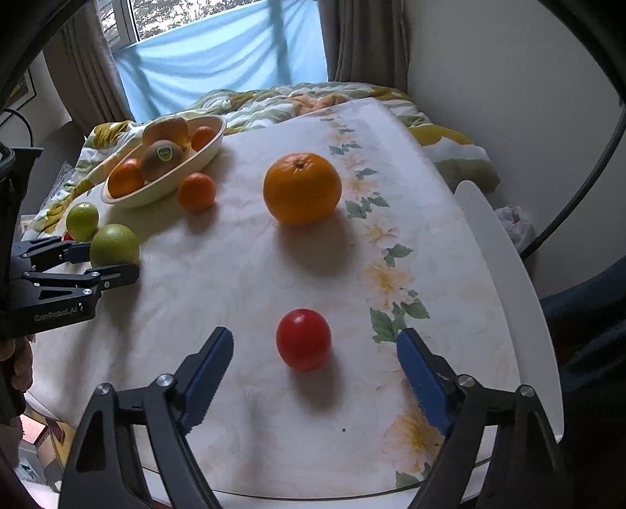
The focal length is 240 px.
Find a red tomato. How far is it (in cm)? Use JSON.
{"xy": [303, 333], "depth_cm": 11.3}
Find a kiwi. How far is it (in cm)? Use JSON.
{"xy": [164, 154], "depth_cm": 21.8}
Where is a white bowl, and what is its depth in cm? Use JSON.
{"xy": [153, 191], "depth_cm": 20.2}
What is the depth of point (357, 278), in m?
0.157
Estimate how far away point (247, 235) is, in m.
0.186
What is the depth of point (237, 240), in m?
0.185
